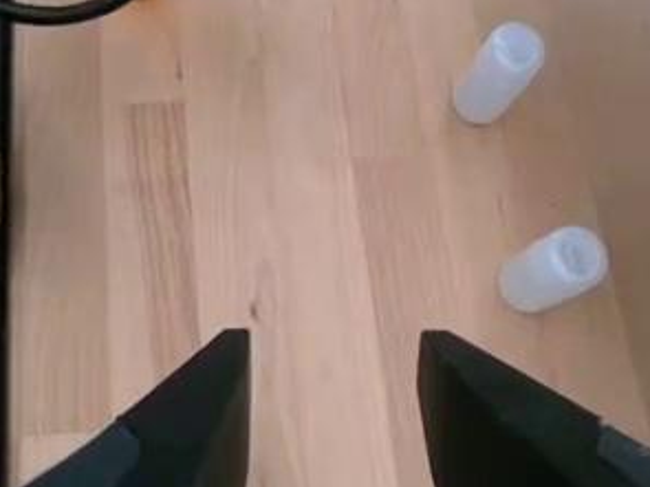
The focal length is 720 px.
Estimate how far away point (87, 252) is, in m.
0.386
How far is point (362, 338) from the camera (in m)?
0.384
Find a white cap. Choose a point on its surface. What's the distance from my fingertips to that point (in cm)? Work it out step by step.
Where the fingertips would meet: pixel (348, 358), depth: about 10.9 cm
White cap: pixel (556, 269), depth: about 34.5 cm
Forward = object depth - fingertip depth = 34.5 - 10.9 = 23.6 cm
Right of the fingertips: about 12.3 cm
Down from the fingertips: about -0.2 cm
Distance = sqrt(forward^2 + right^2 + down^2) = sqrt(23.6^2 + 12.3^2 + (-0.2)^2) = 26.6 cm
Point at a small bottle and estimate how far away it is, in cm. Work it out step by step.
Pixel: (507, 62)
Edge pixels: (469, 119), (530, 28)
Apparent size = sqrt((530 - 469)^2 + (119 - 28)^2) = 110 px
Physical size: about 6.2 cm
Depth = focal length * physical size / apparent size = 720 * 6.2 / 110 = 40.6 cm
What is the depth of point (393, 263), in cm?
39.8
